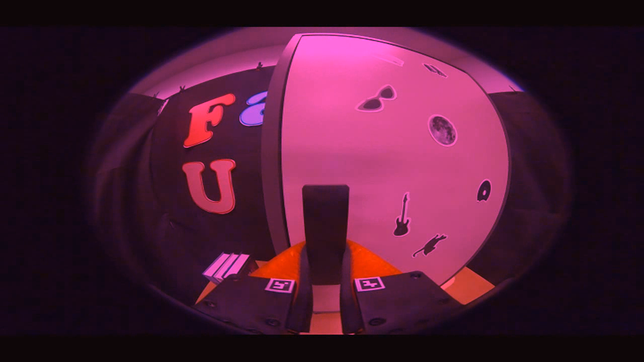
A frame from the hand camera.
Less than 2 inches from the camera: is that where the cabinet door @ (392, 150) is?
no

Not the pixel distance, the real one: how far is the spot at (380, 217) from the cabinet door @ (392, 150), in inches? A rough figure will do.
about 3 inches

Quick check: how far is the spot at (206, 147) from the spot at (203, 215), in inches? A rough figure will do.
about 14 inches

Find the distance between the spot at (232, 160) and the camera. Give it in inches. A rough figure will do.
about 23 inches

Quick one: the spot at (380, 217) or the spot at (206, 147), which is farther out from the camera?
the spot at (206, 147)

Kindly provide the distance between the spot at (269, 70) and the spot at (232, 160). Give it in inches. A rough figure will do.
about 22 inches

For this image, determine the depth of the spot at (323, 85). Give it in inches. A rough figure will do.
about 5 inches

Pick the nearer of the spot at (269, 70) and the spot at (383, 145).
the spot at (383, 145)

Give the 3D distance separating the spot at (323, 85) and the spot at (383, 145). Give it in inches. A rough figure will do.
about 4 inches

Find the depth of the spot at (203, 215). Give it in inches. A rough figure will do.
about 24 inches

